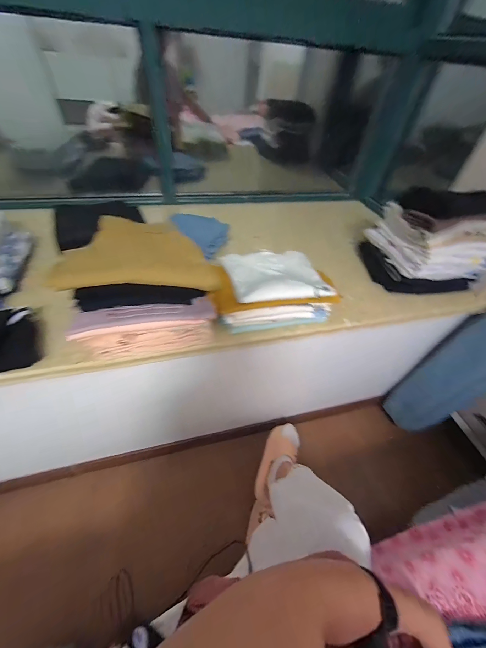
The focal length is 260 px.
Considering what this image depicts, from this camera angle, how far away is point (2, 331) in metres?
0.632

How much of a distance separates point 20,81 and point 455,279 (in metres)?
2.198

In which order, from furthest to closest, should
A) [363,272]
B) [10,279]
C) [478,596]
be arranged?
[363,272], [10,279], [478,596]

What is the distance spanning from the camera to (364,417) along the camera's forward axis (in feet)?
4.097

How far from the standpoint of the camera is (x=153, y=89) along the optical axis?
892 mm

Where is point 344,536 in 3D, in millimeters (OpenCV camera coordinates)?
(171, 358, 439)

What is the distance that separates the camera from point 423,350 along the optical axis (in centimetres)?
116.0

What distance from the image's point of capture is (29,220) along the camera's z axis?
0.793 metres

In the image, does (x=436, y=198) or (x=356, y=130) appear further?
(x=356, y=130)

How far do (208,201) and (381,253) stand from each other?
2.454ft

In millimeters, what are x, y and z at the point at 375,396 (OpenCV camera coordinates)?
(624, 344, 1231)

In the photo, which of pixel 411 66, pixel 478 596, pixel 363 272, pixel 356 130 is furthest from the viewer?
pixel 356 130

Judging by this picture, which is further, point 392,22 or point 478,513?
point 392,22

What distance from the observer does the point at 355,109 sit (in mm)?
1299

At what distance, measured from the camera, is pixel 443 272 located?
70.9cm

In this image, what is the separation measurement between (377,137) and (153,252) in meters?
1.304

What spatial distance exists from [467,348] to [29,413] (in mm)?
1862

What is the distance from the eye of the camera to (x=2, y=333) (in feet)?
2.074

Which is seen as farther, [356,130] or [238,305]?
[356,130]

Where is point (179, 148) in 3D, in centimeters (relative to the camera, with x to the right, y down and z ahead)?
(-33.6, -93.2, 138.2)

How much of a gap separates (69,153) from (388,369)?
1817 millimetres

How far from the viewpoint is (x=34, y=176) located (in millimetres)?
1143

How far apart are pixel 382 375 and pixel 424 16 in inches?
53.82
